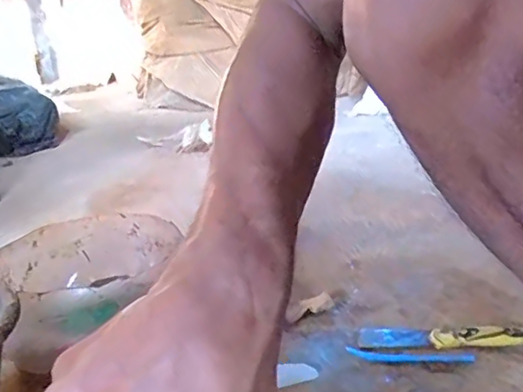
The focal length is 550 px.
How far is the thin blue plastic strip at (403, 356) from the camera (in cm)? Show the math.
Edge pixels: (346, 350), (475, 359)
Actual span ≈ 14.3 cm
Apparent span = √((475 − 346)² + (359 − 350)²) = 129 px
Depth = focal length × actual span / apparent span = 550 × 14.3 / 129 = 61.0 cm
